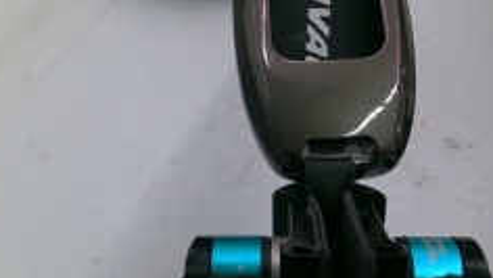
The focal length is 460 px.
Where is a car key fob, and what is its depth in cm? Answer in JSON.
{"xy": [320, 13], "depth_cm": 9.4}
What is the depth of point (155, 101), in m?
0.27
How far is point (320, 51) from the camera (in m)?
0.09
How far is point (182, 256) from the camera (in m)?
0.22
